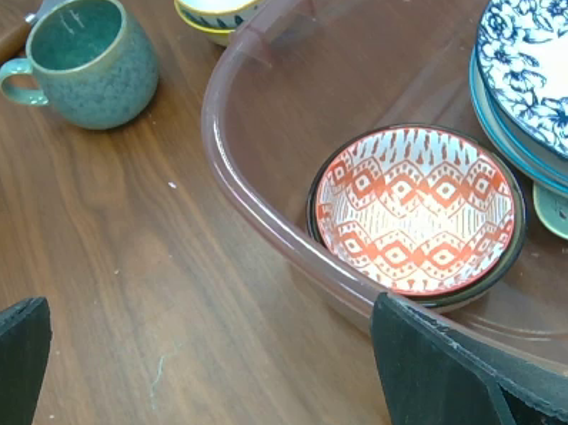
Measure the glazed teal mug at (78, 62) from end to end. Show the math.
Real size ~ 11.9 cm
Opposite edges: (34, 27), (141, 111)
Size in the image = sqrt((141 - 34)**2 + (111 - 27)**2) = 136 px
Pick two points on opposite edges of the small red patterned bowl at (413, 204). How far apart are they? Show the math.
Real size ~ 11.9 cm
Opposite edges: (330, 159), (502, 253)
Size in the image = sqrt((502 - 330)**2 + (253 - 159)**2) = 196 px
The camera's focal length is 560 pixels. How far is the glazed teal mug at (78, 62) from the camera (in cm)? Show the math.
Distance from the camera = focal length * real size / size in the image = 560 * 11.9 / 136 = 49.0 cm
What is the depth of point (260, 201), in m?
0.272
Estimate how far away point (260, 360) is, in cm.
39.8
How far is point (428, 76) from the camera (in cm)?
46.7
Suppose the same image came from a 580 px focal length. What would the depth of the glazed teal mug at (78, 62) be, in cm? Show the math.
Distance from the camera = focal length * real size / size in the image = 580 * 11.9 / 136 = 50.8 cm
